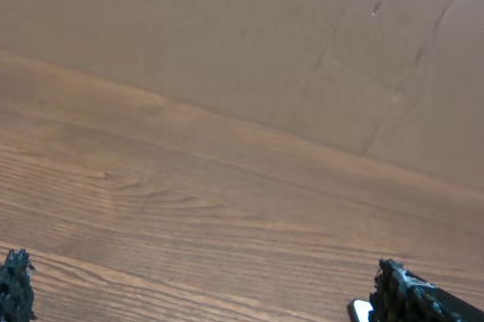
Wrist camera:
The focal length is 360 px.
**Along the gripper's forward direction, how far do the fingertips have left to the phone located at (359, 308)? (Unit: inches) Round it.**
Something like 6 inches.

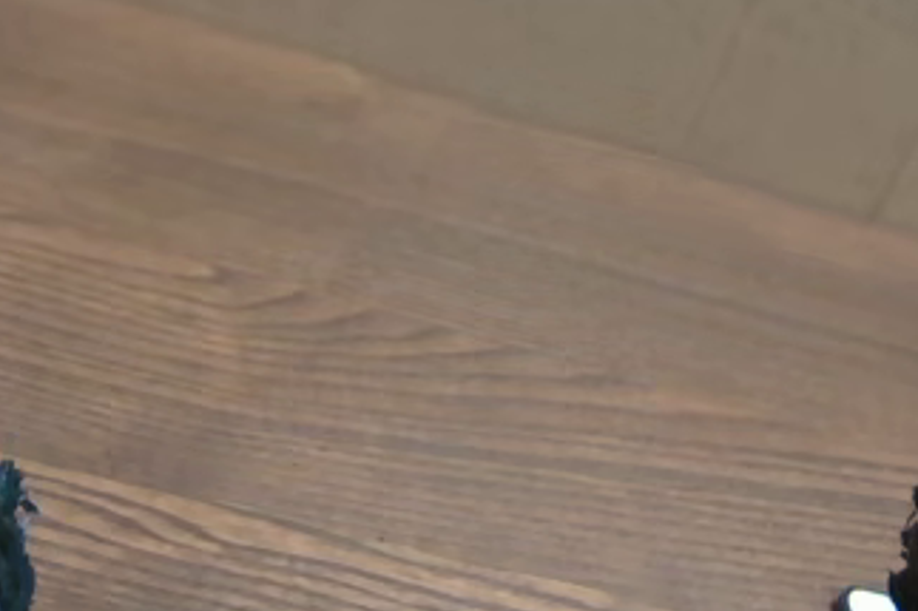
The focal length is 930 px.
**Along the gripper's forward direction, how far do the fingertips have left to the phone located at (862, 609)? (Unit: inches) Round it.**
Something like 6 inches.

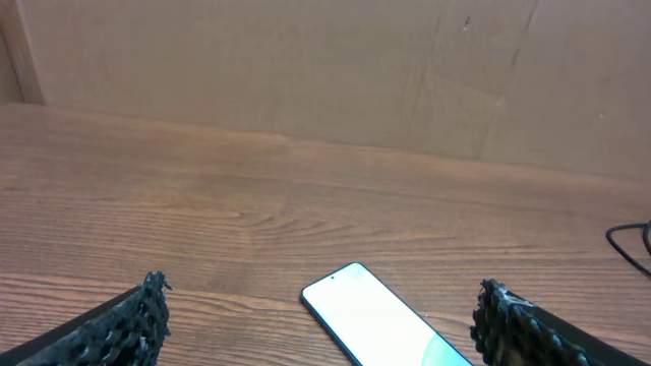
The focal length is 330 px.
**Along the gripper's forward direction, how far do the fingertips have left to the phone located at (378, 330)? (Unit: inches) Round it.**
Something like 5 inches.

